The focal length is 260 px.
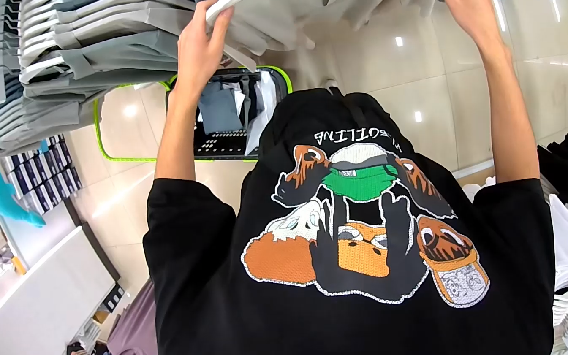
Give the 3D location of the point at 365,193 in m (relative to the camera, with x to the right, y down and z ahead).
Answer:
(0.091, 0.019, 0.281)

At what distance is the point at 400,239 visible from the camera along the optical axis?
215 mm

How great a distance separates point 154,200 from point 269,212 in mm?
199

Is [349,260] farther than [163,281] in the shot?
No

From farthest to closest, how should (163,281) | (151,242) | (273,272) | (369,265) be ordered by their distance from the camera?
(151,242), (163,281), (273,272), (369,265)

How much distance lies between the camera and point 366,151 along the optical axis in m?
0.338

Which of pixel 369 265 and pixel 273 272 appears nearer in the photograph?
pixel 369 265

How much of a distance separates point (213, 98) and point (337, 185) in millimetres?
967

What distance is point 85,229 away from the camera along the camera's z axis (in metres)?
1.933

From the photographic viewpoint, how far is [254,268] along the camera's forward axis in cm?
24.4

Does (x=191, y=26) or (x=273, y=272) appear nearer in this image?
(x=273, y=272)

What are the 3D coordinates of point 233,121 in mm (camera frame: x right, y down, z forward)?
(-227, -246, 1135)

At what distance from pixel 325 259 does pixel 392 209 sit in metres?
0.088

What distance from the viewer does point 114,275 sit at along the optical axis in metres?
2.042

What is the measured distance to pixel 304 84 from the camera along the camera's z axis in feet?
4.214

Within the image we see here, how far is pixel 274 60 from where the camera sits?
4.055ft

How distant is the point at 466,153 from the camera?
4.393 feet

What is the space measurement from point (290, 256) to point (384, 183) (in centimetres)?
13.4

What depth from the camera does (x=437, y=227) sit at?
24.6cm

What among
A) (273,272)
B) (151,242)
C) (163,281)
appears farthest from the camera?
(151,242)

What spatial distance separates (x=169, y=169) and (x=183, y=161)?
2.5 cm

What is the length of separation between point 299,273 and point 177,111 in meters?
0.282

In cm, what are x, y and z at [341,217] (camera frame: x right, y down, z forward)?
(5.5, 3.9, 24.7)
